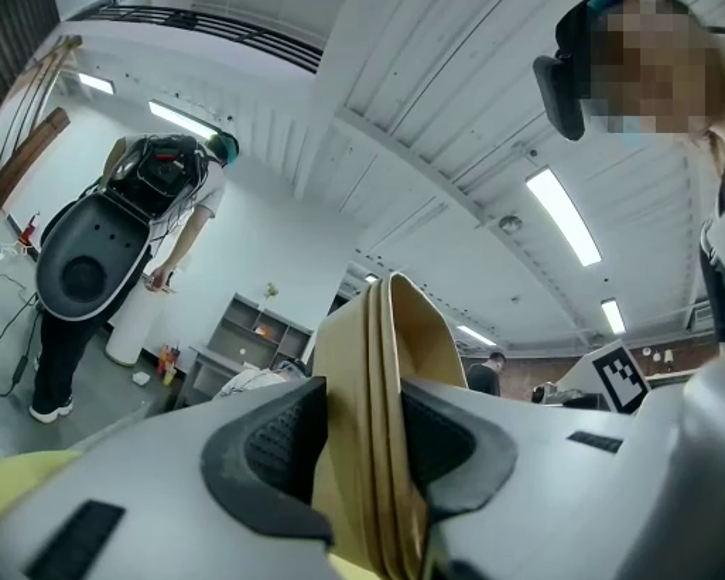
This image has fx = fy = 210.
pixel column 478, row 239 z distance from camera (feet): 7.1
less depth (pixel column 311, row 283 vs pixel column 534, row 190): pixel column 534, row 190
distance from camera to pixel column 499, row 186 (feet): 5.0
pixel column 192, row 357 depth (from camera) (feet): 5.1
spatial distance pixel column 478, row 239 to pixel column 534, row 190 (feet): 3.7
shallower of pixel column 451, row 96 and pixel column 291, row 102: pixel column 451, row 96
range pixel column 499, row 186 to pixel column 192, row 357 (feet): 10.0
